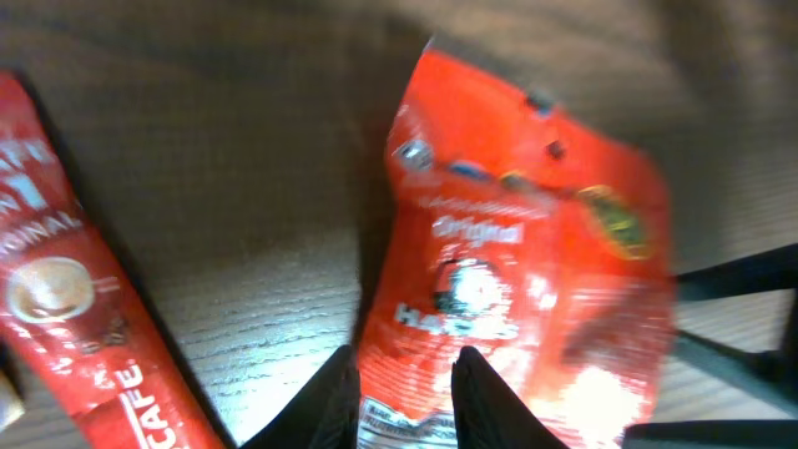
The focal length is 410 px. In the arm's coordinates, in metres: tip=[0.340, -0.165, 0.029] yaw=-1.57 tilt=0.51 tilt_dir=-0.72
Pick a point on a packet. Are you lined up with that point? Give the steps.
Packet: pixel (528, 278)
Where the gripper would land: (369, 334)
Offset right in the picture ≈ 0.043 m
Offset up in the picture ≈ 0.017 m
Picture right, in the arm's axes = (cos(yaw), sin(yaw)) = (cos(-1.57), sin(-1.57)) = (0.001, -1.000)
Picture up, in the arm's axes = (-sin(yaw), cos(yaw)) = (1.000, 0.001)
Move = offset right · picture right + offset up · picture up = 0.043 · (0.001, -1.000) + 0.017 · (1.000, 0.001) = (0.017, -0.043) m
New position = tip + move = (0.340, -0.165) + (0.017, -0.043) = (0.357, -0.208) m
Length of the move = √(0.017² + (-0.043)²) = 0.046 m
Lined up (within 0.02 m)? 0.046 ≥ 0.02, so no
